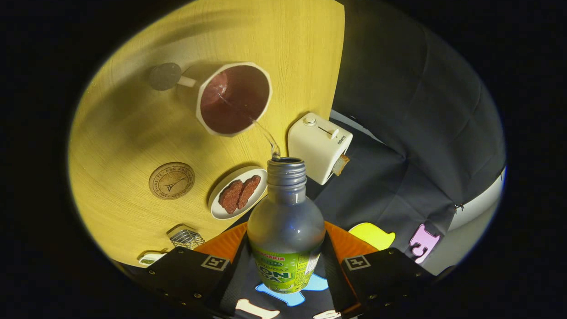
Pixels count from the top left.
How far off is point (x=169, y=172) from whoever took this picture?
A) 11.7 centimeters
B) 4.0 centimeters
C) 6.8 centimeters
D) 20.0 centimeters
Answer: D)
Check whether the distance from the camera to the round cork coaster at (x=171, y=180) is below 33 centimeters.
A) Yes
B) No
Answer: A)
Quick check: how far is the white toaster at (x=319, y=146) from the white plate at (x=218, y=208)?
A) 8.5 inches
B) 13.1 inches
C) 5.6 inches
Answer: B)
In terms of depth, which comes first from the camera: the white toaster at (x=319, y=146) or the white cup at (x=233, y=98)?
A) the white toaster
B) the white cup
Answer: B)
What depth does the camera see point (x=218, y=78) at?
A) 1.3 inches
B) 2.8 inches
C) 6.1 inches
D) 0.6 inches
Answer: C)
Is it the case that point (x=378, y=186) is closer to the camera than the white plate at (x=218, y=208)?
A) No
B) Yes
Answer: A)
